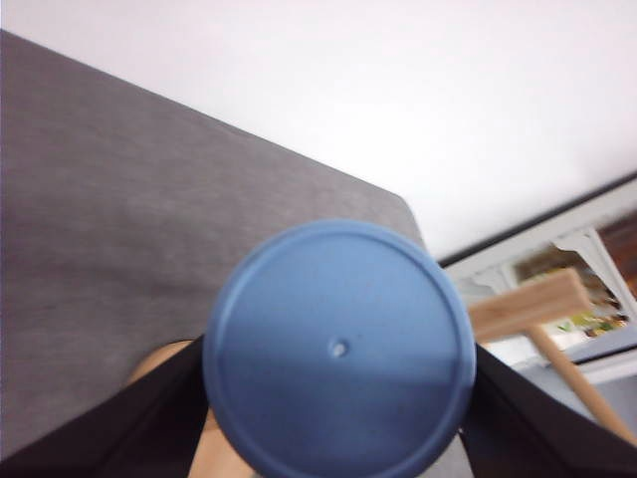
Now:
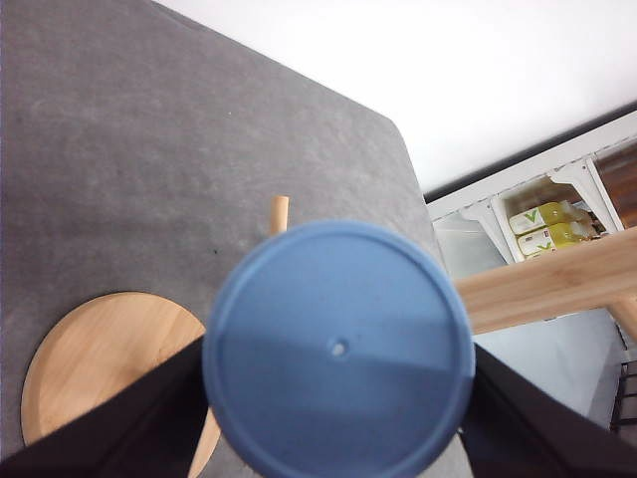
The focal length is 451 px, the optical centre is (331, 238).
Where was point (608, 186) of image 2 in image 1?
[611, 252]
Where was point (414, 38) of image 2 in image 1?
[417, 133]
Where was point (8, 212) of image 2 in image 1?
[114, 279]
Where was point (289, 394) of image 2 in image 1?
moved
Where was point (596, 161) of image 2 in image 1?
[598, 230]
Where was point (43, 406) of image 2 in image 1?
hidden
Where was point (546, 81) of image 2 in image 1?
[539, 161]
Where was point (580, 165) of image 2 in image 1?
[583, 233]
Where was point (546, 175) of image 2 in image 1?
[552, 243]
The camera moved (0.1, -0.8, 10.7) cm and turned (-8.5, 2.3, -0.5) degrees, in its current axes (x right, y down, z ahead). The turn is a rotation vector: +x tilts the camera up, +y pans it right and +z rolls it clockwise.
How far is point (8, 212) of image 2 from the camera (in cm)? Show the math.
Match in image 1: (114, 279)
Lens distortion: small
With the camera's turn undone = (114, 279) rotated by (8.5, -2.3, 0.5) degrees = (92, 210)
Parallax in x = 92 − 8 = 84 px
Pixels from centre = 92 − 331 = -239 px
Depth = (focal length × move right − pixels from centre × move ahead) / parallax = (451 × 0.1 − (-239) × 10.7) / 84 = (45.1 − (-2557.3)) / 84 = 2602.4 / 84 = 31.0 cm
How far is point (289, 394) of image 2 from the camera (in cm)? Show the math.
Match in image 1: it moved, so can't triangulate
Depth ≈ 9.4 cm
